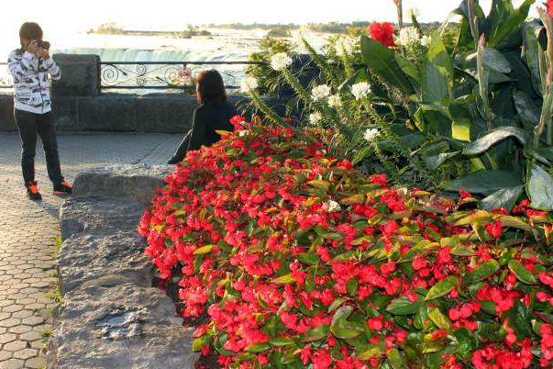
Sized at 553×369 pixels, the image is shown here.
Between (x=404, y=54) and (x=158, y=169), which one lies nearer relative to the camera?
(x=404, y=54)

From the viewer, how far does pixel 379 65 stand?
9.92ft

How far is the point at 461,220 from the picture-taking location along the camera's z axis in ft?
7.42

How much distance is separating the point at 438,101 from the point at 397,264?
0.87 metres

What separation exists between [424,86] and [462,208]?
0.62 m

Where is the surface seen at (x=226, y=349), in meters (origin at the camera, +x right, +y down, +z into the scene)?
(-0.19, 0.62, 2.29)

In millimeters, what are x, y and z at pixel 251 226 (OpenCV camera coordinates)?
(-113, 189, 2759)

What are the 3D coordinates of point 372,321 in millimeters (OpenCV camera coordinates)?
(312, 445, 1997)

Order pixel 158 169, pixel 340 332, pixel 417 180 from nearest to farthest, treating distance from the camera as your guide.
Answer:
pixel 340 332 < pixel 417 180 < pixel 158 169

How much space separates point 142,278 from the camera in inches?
137

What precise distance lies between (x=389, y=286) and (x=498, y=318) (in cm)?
35

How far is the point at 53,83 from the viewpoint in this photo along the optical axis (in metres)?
11.2

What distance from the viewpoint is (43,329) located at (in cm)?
352

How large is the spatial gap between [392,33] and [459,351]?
6.72 feet

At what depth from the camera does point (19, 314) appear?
371 cm

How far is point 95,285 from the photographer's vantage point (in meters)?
3.25

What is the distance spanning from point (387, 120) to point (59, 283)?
231cm

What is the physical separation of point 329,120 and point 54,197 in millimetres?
4145

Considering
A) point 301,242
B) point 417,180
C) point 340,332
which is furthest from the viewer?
point 417,180

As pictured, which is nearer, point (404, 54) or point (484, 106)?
point (484, 106)

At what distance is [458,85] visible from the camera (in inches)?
122

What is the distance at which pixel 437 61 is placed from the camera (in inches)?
109

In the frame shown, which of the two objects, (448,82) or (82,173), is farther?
(82,173)
